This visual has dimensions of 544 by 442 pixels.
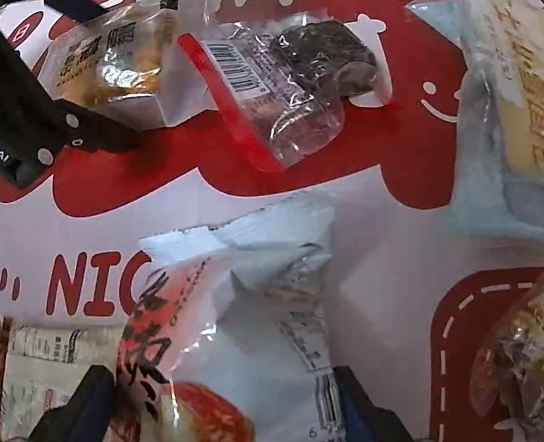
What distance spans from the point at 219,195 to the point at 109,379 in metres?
0.09

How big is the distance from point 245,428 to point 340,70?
0.479 ft

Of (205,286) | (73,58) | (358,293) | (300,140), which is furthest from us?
(73,58)

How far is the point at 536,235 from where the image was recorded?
0.11 m

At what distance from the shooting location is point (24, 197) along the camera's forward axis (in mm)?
200

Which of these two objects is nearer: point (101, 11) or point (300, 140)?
point (300, 140)

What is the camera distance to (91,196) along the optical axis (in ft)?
0.61

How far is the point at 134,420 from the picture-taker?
9.4cm

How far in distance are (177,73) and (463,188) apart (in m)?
0.13

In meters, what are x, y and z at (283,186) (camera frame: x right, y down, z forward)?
(0.005, -0.015, 0.163)

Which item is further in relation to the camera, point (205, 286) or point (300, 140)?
point (300, 140)

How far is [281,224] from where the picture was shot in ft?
0.42

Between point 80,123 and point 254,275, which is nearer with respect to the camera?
point 254,275

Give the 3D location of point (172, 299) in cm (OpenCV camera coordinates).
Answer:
(-2.9, 2.3, 10.8)

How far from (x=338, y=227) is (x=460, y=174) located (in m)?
0.06

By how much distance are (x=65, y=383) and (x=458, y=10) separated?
238 millimetres

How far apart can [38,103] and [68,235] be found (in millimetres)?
78

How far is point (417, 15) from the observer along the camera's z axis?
0.17 meters

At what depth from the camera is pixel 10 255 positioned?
184 millimetres

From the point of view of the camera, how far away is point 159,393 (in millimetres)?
88

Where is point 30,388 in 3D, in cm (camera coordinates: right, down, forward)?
(-11.2, 7.6, 13.9)

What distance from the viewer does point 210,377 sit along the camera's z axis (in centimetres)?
8.8

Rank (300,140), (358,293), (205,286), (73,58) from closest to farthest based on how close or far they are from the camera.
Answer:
(205,286), (358,293), (300,140), (73,58)
